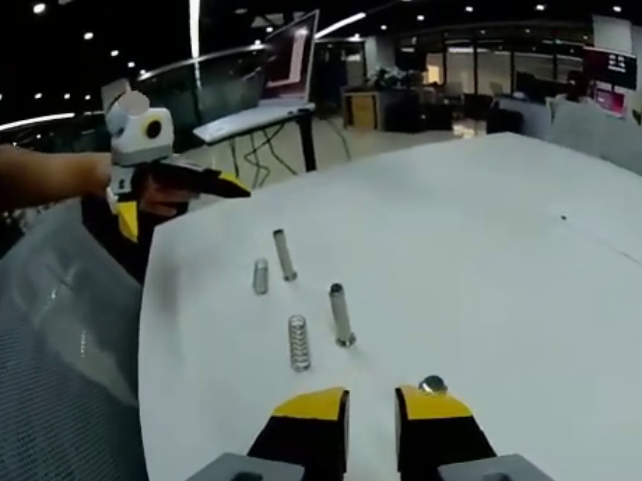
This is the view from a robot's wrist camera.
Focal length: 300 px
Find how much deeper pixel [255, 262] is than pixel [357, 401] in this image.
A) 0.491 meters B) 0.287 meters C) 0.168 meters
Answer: C)
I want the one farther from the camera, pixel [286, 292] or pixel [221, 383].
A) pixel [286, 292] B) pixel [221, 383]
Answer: A)
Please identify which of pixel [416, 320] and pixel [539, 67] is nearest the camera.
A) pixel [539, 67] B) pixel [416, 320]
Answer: B)
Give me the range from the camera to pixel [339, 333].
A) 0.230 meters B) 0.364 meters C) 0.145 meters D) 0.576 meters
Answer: A)
